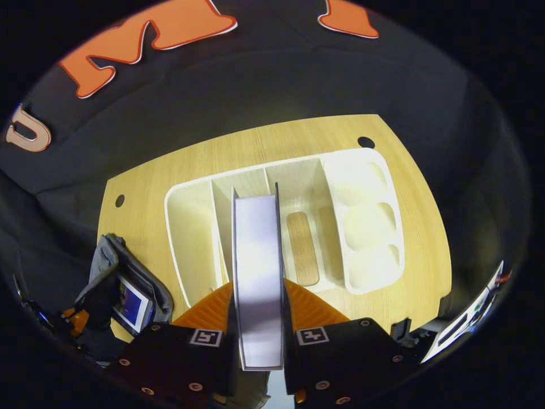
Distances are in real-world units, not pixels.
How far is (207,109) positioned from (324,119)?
0.357 meters

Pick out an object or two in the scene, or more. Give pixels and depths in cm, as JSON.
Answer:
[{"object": "white-edged book", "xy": [257, 272], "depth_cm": 11.8}, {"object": "pale wood-grain worktop", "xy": [231, 151], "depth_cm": 50.5}, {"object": "smooth matt plastic bookshelf", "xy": [191, 239], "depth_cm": 31.1}]

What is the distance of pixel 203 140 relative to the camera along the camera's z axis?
0.528m

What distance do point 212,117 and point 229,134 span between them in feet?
0.361

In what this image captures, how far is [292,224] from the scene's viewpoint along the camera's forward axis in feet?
1.296

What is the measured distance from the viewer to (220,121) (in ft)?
1.480

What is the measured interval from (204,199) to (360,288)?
0.301m

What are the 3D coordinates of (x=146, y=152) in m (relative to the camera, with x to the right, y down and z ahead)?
(-0.420, -0.206, 0.485)

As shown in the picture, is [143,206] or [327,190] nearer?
[327,190]

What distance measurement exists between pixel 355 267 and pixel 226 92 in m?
0.468

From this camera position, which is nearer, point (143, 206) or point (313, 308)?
point (313, 308)

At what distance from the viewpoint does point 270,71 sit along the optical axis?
299 mm

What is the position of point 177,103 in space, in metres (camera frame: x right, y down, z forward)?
(-0.219, -0.280, 0.328)

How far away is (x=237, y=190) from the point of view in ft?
0.947

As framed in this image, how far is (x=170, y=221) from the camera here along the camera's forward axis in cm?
25.6

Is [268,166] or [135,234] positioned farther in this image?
[135,234]

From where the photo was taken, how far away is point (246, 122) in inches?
19.05

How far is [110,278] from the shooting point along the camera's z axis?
0.315m
